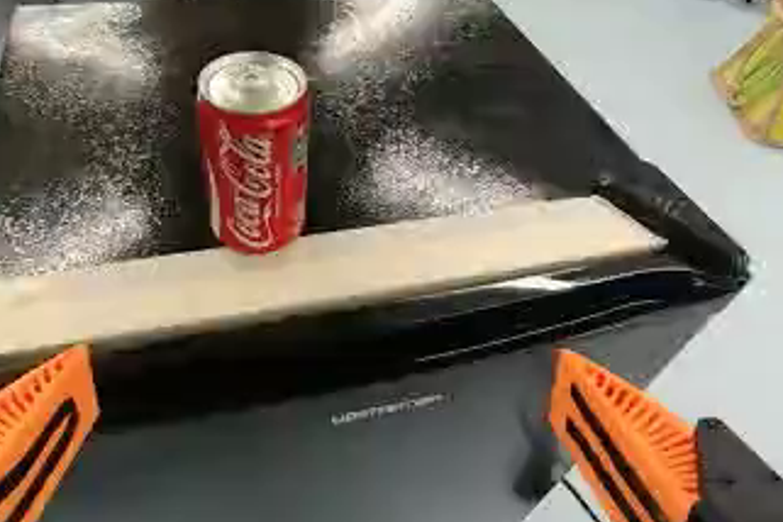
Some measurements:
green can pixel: not in the image
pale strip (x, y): column 323, row 271
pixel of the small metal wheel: not in the image
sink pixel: no sink in this image
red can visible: yes
